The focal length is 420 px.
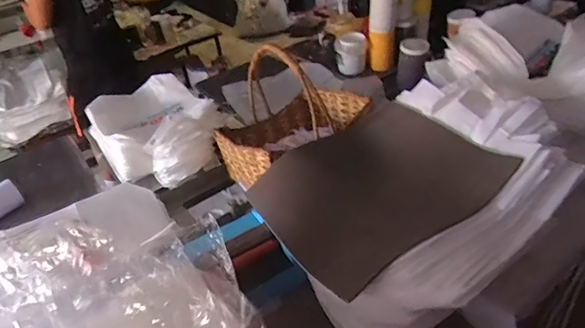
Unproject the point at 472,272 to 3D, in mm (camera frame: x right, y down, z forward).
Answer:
(308, 185, 731)

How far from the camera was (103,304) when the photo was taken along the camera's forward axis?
21.69 inches

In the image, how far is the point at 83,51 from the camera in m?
1.89

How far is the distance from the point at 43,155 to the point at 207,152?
58.7 centimetres

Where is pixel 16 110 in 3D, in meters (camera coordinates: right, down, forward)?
(-1.494, -0.288, 2.274)

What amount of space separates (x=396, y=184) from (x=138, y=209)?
65.2 centimetres

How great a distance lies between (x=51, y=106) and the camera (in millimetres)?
2407

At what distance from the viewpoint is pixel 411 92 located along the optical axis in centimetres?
104.0

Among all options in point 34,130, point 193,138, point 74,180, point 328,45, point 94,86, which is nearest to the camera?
point 193,138

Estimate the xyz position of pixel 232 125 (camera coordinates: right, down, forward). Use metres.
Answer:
(-0.218, -0.141, 1.529)

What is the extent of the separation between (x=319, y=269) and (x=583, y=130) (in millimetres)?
720

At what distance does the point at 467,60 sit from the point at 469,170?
16.24 inches

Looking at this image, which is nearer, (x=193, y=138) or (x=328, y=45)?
(x=193, y=138)

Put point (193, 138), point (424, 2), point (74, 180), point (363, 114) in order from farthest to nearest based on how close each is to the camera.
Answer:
point (424, 2) > point (74, 180) > point (193, 138) > point (363, 114)

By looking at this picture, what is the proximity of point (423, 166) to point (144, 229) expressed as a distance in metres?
0.71

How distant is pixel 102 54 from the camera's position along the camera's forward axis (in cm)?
192.5

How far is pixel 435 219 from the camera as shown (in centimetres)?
91.6

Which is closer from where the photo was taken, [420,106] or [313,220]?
[313,220]

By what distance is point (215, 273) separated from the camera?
27.87 inches

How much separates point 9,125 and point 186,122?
66.50 inches

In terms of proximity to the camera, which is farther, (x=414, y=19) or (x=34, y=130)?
(x=34, y=130)

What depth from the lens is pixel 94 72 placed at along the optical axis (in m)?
1.94

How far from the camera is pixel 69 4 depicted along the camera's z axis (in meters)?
1.77
